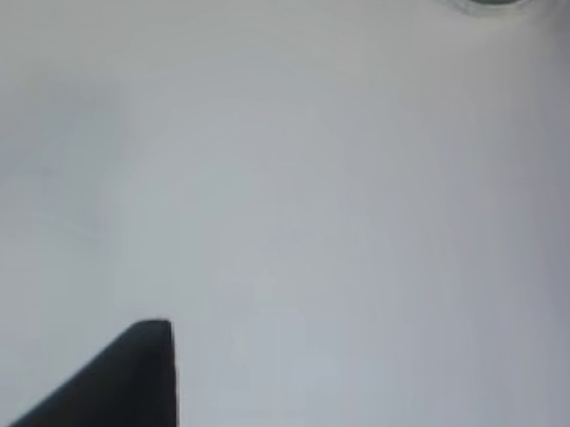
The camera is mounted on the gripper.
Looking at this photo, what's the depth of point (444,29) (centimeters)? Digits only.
41.8

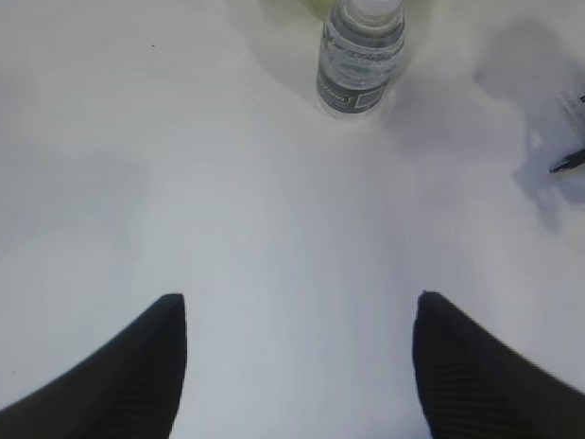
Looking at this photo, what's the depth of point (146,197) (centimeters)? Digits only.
42.6

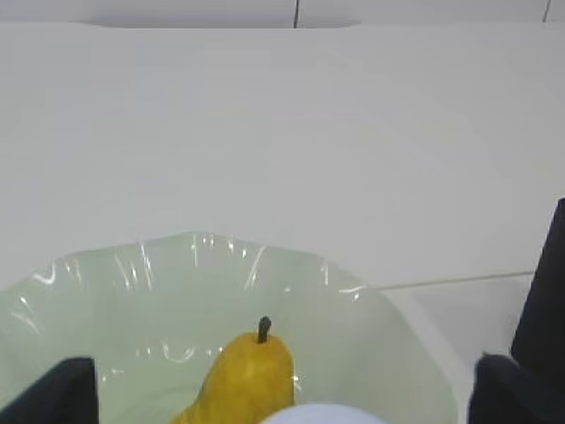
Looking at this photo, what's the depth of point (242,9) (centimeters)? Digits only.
94.4

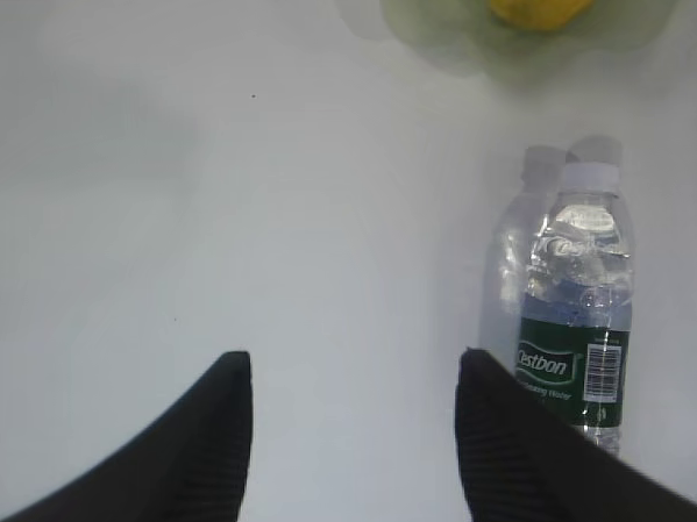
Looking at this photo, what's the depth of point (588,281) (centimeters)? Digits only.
32.1

